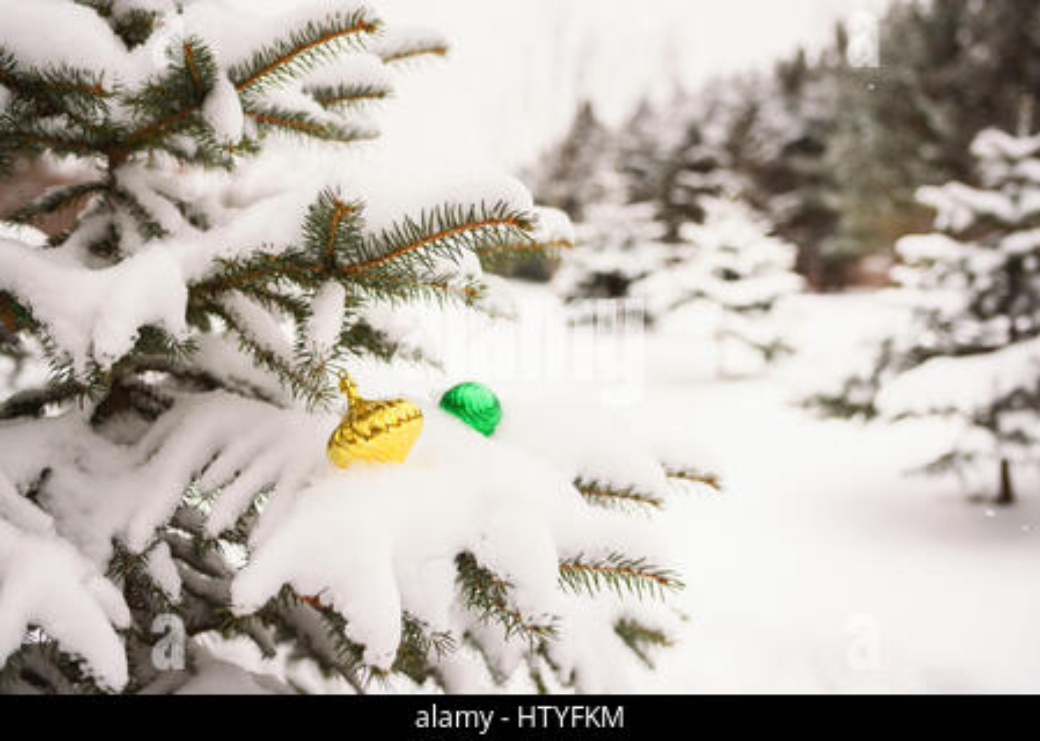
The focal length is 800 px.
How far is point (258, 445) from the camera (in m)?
0.605
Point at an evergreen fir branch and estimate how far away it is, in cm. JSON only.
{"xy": [443, 235], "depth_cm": 54.3}
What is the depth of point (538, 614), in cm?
52.2
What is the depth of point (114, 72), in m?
0.578
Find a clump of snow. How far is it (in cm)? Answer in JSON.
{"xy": [223, 112], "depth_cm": 56.0}
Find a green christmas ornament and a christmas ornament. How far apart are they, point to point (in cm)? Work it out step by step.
Green christmas ornament: at (473, 406), depth ≈ 68.0 cm
Christmas ornament: at (374, 429), depth ≈ 55.8 cm
Gap across the image ≈ 6.3 cm
Depth gap = 68.0 - 55.8 = 12.2 cm
Distance = sqrt(gap across the image^2 + depth gap^2) = sqrt(6.3^2 + 12.2^2) = 13.7 cm
